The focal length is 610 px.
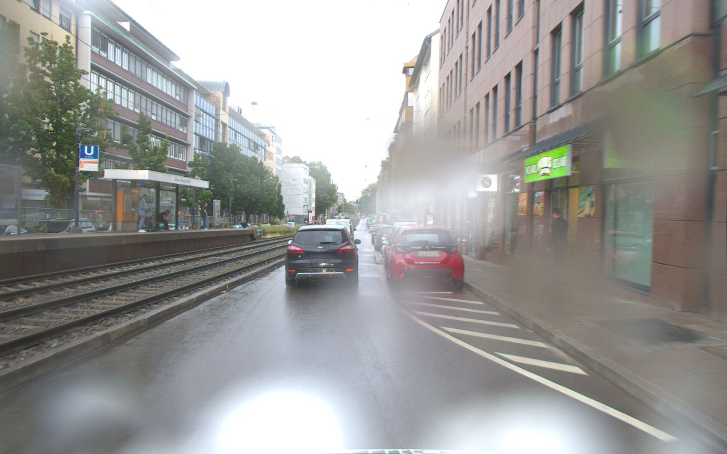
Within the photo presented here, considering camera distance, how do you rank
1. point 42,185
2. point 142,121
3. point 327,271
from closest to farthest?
point 327,271, point 42,185, point 142,121

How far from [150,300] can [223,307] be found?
1994 millimetres

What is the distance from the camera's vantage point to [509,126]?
2102 cm

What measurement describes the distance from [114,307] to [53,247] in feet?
25.6

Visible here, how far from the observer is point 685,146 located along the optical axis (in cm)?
925

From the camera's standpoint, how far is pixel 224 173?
251ft

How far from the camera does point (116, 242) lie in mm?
23175

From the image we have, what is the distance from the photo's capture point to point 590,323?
855 centimetres

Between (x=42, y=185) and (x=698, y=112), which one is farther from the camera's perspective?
(x=42, y=185)

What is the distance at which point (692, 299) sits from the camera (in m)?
9.06

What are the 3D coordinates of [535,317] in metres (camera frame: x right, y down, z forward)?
(2.54, 1.37, 9.34)

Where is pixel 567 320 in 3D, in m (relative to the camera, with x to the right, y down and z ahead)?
(2.90, 1.36, 8.97)

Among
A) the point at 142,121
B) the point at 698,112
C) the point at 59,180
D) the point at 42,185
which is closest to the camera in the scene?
the point at 698,112

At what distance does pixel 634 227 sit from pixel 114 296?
11516mm

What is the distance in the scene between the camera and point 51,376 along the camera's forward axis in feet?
20.9

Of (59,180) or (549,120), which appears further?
(59,180)

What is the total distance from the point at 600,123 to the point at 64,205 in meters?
34.6

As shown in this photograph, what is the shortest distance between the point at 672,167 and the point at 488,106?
52.5 feet

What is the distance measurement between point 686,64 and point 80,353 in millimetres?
9173

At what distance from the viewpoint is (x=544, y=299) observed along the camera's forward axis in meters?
11.5

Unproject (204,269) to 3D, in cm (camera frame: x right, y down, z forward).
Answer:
(-588, 158, 2178)

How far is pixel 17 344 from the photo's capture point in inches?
311

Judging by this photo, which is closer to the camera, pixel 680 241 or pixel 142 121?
pixel 680 241
